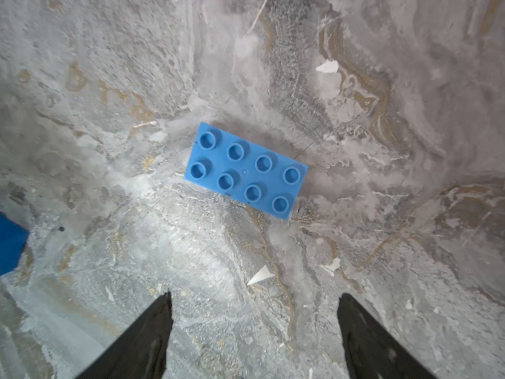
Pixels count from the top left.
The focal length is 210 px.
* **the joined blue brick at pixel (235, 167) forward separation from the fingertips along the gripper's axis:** 1.9 in
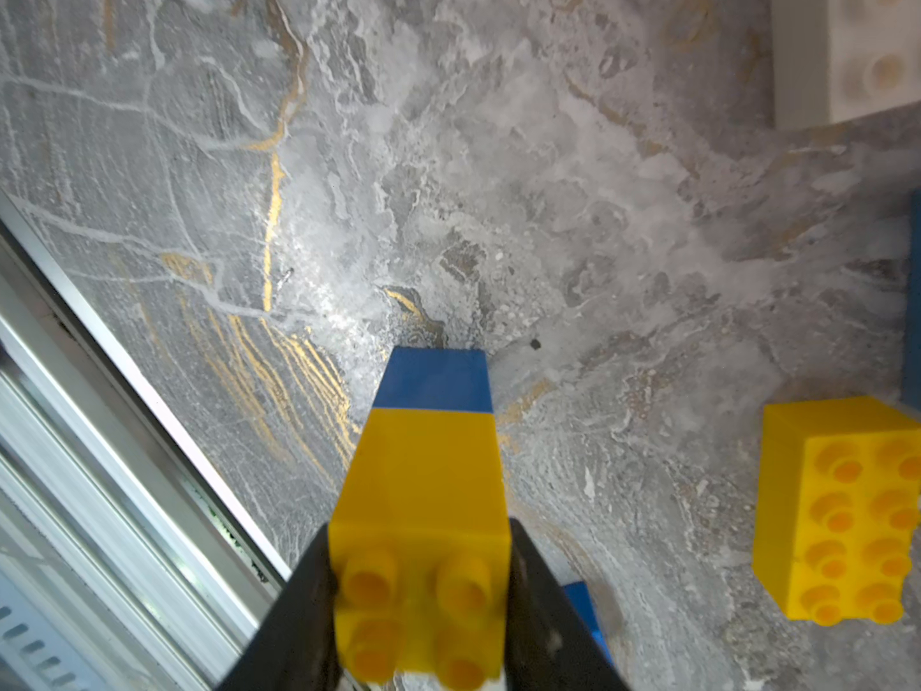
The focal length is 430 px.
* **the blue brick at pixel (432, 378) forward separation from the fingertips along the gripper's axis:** 1.6 in
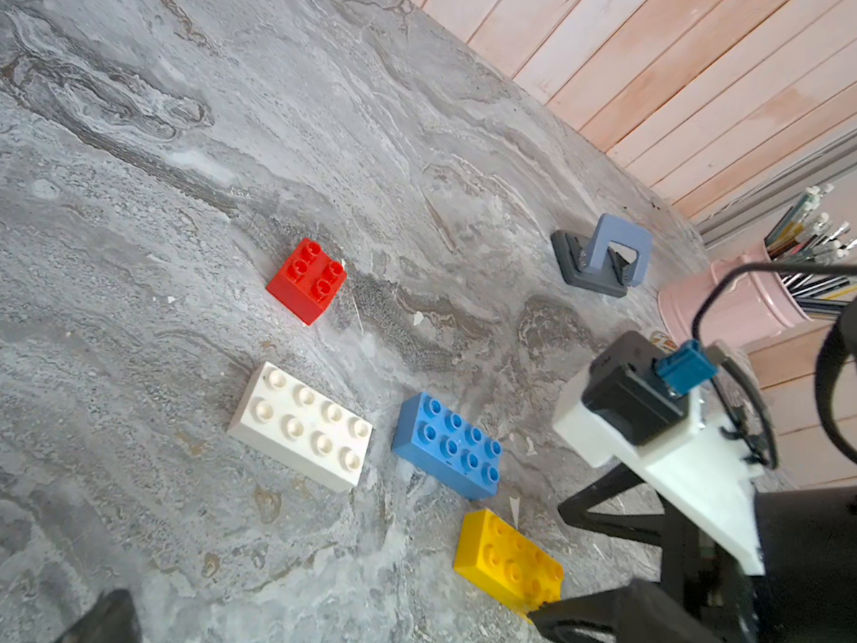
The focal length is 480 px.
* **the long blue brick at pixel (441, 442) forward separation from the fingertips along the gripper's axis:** 6.0 in
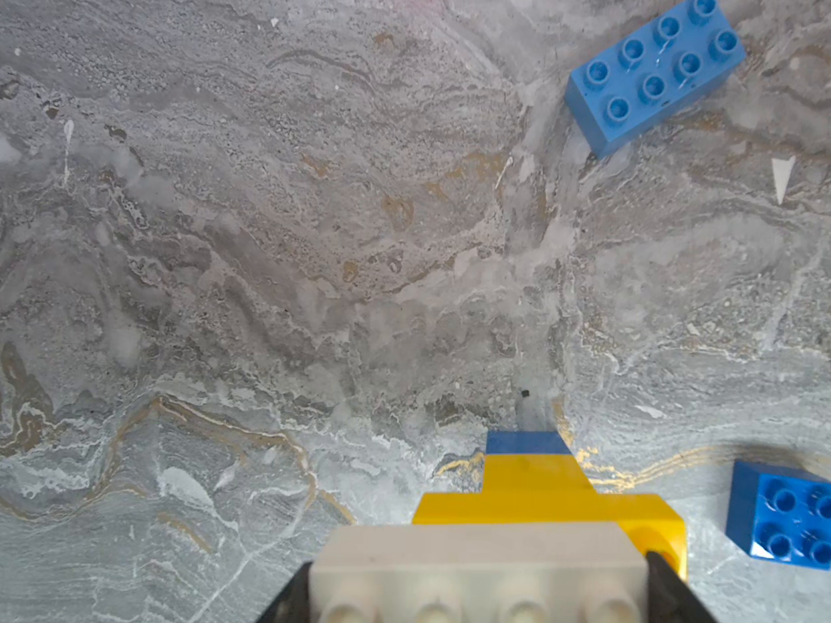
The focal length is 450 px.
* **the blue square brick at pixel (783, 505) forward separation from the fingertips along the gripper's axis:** 2.4 in
